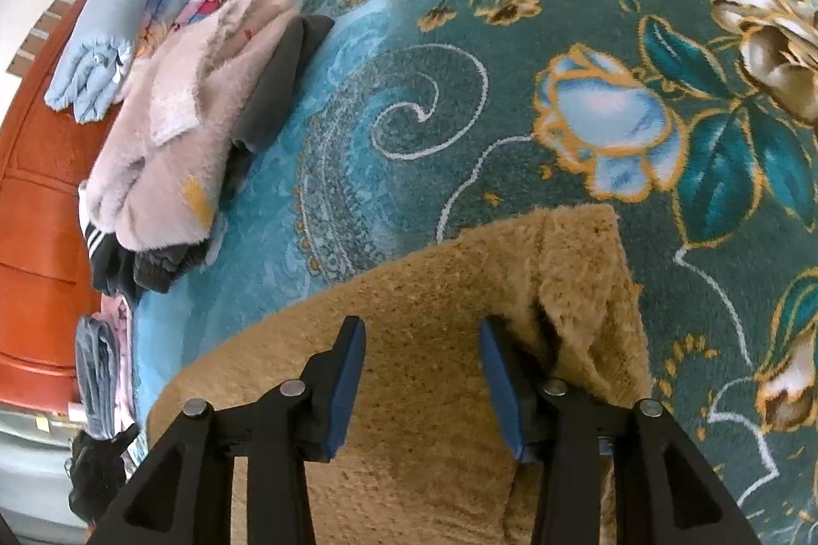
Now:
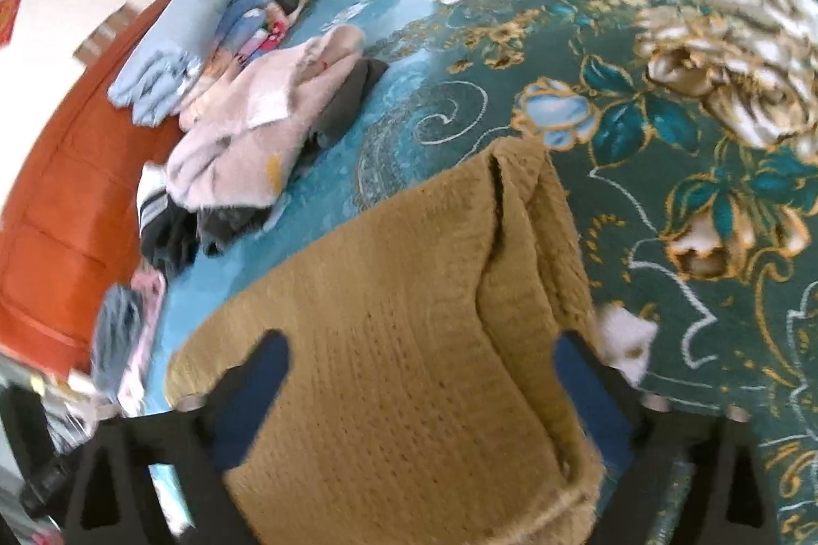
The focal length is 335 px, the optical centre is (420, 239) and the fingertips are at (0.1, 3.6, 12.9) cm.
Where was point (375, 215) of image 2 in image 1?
[327, 312]
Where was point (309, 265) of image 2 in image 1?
[252, 370]
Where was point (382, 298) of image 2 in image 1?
[360, 467]
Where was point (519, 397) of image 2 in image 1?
out of view
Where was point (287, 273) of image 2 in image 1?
[231, 369]
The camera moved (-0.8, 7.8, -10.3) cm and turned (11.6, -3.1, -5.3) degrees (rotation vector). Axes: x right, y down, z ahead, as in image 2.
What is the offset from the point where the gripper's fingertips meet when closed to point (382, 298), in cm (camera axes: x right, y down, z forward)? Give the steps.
Same point in image 1: (360, 467)
Lens distortion: too large to triangulate
Estimated depth: about 20.1 cm
Right of the camera = (x - centre x) * depth / focal length = (382 - 420) * 20.1 / 335 = -2.3 cm
Down from the camera = (y - centre y) * depth / focal length = (298 - 239) * 20.1 / 335 = 3.5 cm
Offset = (right, down, depth) - fingertips = (-2.3, 3.5, 20.1) - (0.1, 3.6, 12.9) = (-2.4, -0.1, 7.2) cm
Between the fingers? no
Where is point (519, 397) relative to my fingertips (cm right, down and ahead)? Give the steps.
Same point in image 1: out of view, so can't triangulate
Estimated depth: about 13.5 cm
Right of the camera: about 4.5 cm
Down from the camera: about 7.2 cm
Offset = (right, down, depth) - fingertips = (4.5, 7.2, 13.5) - (0.1, 3.6, 12.9) = (4.4, 3.6, 0.6) cm
Between the fingers? no
